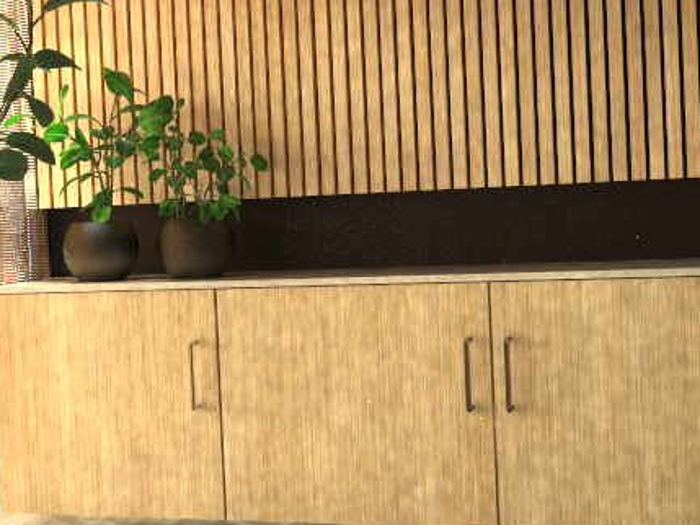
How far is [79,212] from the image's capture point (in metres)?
7.56

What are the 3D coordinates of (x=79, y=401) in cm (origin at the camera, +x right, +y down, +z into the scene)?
(-128, 66, 674)

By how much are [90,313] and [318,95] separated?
59.9 inches

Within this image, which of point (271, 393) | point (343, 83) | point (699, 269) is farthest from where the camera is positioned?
point (343, 83)

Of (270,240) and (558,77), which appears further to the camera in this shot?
(270,240)

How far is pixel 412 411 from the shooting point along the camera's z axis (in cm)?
634

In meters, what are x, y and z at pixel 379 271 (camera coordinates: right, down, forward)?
(0.13, 0.04, 6.78)

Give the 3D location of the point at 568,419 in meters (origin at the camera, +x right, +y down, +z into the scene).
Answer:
(0.91, 0.66, 6.18)

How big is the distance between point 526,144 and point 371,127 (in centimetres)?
73

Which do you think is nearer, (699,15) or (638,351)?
(638,351)

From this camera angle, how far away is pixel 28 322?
6.79 metres

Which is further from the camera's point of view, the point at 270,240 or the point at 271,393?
the point at 270,240

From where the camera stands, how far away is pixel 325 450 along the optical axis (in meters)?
6.45

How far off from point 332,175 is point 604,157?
1273mm

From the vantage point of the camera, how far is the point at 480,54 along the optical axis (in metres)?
6.85

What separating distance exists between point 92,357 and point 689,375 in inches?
105

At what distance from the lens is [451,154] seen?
278 inches

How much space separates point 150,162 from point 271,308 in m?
1.25

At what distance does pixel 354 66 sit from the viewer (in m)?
6.95

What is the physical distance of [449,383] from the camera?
630cm

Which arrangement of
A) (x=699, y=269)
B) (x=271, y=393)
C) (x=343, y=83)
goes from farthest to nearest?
(x=343, y=83) → (x=271, y=393) → (x=699, y=269)

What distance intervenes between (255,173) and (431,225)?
0.90 metres

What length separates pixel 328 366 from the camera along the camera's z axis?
6.43 meters
